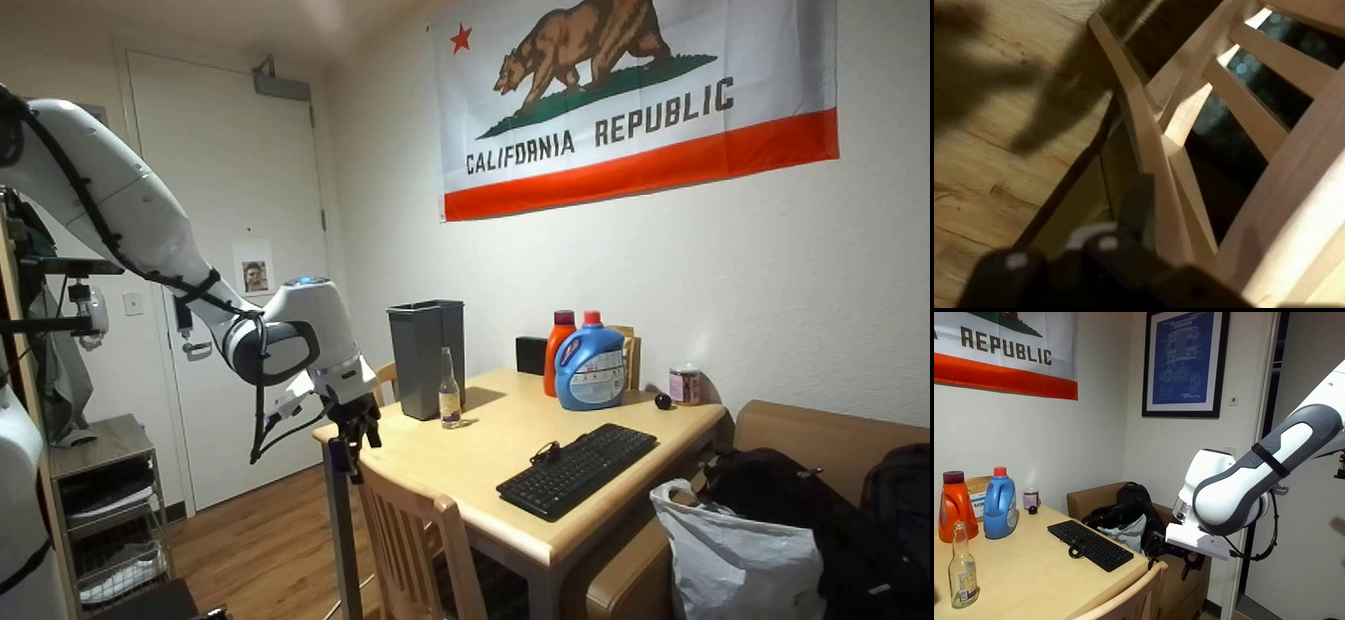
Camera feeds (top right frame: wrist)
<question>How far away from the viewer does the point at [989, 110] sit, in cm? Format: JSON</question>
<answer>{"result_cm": 110.5}</answer>
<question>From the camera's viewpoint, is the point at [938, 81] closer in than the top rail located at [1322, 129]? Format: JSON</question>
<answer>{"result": false}</answer>
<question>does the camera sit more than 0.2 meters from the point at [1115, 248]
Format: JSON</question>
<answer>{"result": false}</answer>
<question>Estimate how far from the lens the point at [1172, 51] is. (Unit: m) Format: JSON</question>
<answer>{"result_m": 1.107}</answer>
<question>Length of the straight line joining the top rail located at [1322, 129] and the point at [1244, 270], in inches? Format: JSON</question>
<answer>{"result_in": 3.2}</answer>
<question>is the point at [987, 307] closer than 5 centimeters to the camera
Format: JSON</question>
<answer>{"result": false}</answer>
